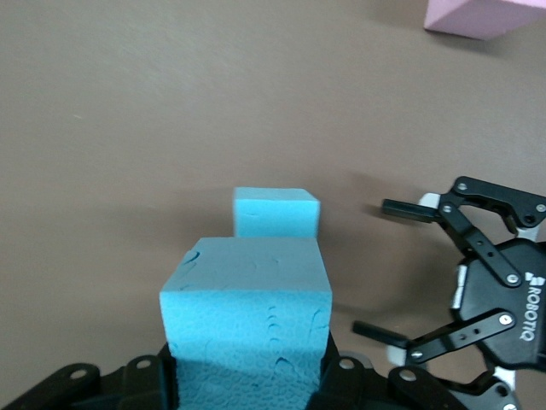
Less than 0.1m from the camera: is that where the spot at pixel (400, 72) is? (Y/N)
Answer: N
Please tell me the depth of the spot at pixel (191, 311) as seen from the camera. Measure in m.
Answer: 0.113m
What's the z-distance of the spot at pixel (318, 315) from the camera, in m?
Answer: 0.114m
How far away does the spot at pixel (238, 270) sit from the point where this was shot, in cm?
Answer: 12.8cm
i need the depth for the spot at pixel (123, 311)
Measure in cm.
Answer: 28.7cm
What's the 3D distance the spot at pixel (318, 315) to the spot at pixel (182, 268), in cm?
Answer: 5.5cm
